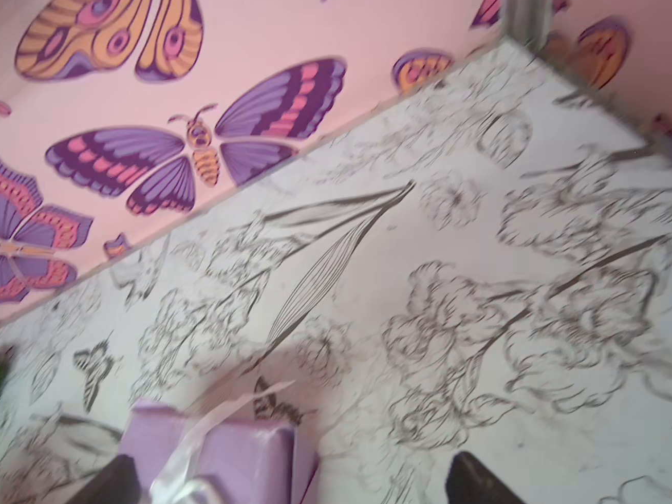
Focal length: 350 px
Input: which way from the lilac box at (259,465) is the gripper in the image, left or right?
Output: right
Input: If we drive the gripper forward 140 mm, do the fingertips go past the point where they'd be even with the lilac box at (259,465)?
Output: yes
